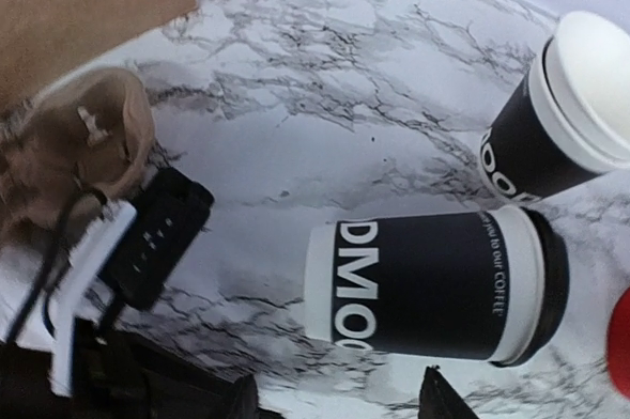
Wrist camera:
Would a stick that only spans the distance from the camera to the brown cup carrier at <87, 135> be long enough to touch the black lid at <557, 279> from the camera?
Yes
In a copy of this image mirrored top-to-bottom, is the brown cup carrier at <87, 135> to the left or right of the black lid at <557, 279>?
Left
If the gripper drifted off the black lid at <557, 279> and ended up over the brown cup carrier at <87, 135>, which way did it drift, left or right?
Left
